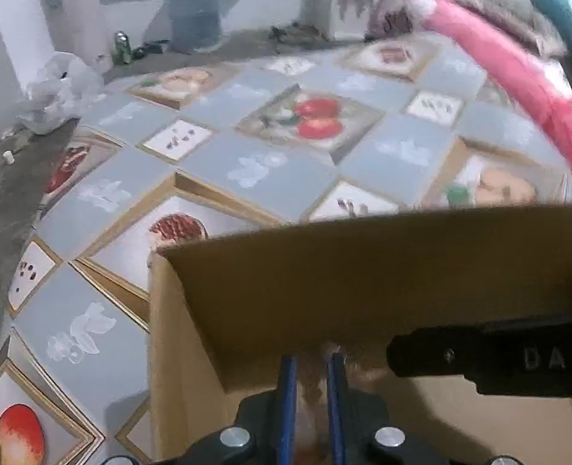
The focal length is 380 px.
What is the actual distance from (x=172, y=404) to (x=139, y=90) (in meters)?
0.454

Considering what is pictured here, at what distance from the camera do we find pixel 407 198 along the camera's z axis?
0.313 m

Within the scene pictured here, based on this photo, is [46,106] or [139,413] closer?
[139,413]

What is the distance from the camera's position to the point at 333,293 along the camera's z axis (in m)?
0.189

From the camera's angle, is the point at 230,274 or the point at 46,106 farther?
the point at 46,106

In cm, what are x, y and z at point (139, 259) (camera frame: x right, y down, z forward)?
(-11.3, 1.9, 27.4)

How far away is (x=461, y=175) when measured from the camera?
0.330 metres

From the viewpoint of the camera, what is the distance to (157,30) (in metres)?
1.730

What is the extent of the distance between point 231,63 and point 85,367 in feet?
1.440

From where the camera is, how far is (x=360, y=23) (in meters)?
1.700

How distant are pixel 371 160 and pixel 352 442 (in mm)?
303

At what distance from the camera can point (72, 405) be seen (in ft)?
0.649

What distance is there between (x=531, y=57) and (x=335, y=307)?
0.596 metres

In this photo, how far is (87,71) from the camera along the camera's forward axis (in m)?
1.461

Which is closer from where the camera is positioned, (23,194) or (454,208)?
(454,208)

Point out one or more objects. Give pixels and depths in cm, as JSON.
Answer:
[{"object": "open cardboard box", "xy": [370, 258], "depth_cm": 17.3}]

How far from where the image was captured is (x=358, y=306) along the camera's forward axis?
0.659 feet

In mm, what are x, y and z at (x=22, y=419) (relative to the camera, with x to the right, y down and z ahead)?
(-186, 121, 187)
